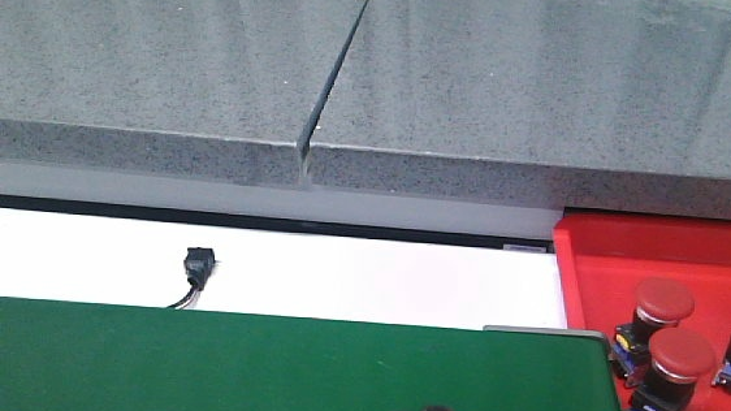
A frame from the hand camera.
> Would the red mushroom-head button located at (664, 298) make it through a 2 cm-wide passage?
no
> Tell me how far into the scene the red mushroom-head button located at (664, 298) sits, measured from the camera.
41.9 cm
